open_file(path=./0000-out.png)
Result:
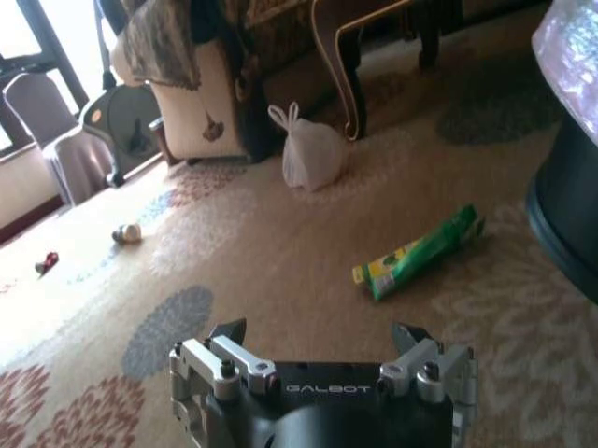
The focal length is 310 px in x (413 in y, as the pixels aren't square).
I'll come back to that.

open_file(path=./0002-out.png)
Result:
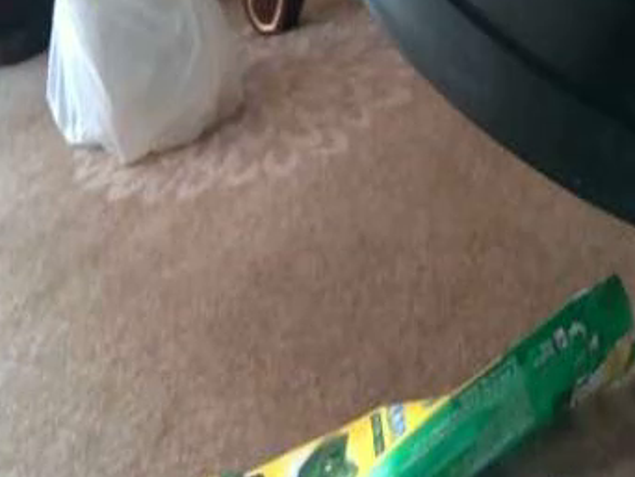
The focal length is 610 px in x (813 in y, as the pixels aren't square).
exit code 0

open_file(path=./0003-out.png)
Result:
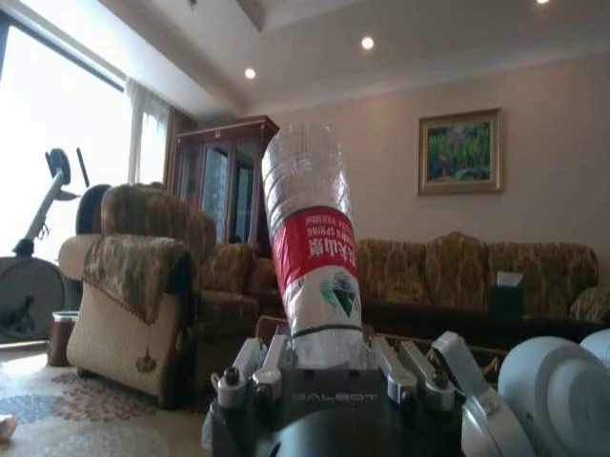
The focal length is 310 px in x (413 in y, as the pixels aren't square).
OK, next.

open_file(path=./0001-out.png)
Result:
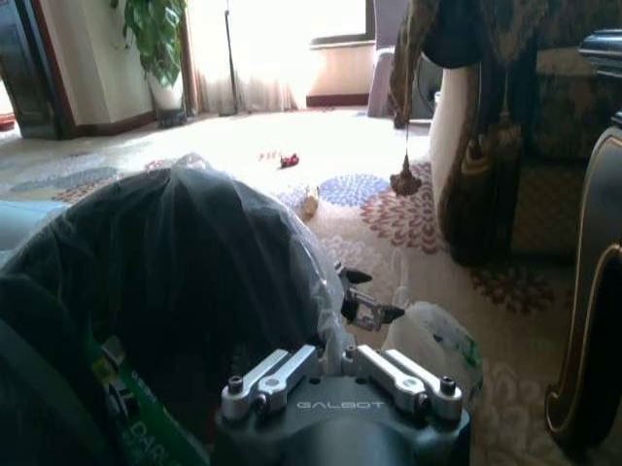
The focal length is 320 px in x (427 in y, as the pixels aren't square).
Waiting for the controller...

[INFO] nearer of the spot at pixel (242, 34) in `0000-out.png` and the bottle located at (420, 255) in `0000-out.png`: bottle located at (420, 255) in `0000-out.png`
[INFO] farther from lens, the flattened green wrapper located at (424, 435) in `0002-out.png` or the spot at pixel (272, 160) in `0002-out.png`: spot at pixel (272, 160) in `0002-out.png`
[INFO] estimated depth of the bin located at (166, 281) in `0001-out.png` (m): 0.22
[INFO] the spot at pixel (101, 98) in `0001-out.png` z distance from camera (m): 3.12
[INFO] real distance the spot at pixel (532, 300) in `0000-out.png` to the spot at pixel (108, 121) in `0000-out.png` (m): 2.92
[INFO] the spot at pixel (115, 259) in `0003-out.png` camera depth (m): 1.61
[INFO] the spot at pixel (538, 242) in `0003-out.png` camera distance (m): 2.74
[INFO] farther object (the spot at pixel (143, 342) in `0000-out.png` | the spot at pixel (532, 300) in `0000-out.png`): spot at pixel (143, 342) in `0000-out.png`
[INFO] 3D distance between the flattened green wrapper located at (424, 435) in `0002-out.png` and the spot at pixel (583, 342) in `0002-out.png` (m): 0.09
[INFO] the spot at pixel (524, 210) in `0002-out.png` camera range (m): 0.46
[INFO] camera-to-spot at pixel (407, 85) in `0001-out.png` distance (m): 0.88
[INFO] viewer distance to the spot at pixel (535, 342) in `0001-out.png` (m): 0.75
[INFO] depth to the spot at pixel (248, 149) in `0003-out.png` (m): 3.92
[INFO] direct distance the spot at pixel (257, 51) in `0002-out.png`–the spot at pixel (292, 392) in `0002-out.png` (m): 0.55
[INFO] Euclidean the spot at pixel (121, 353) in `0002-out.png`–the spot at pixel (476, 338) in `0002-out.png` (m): 0.26
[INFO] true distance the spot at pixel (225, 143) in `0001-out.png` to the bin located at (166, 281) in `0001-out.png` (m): 2.45
